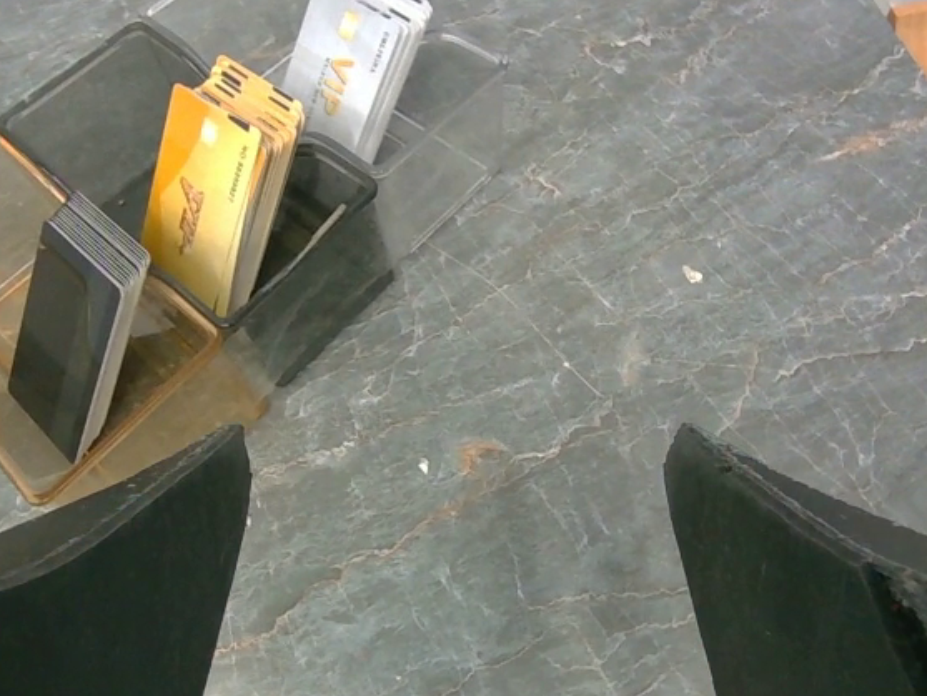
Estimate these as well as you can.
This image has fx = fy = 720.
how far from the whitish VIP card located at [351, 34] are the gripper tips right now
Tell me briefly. The whitish VIP card located at [351, 34] is located 24.1 centimetres from the end effector's fingertips.
